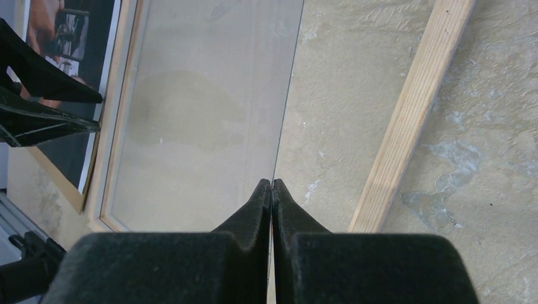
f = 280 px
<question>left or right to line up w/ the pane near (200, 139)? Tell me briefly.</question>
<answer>Horizontally, the pane near (200, 139) is offset from the gripper to the left.</answer>
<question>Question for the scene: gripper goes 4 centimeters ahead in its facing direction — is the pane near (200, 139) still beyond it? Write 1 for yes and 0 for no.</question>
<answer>1</answer>
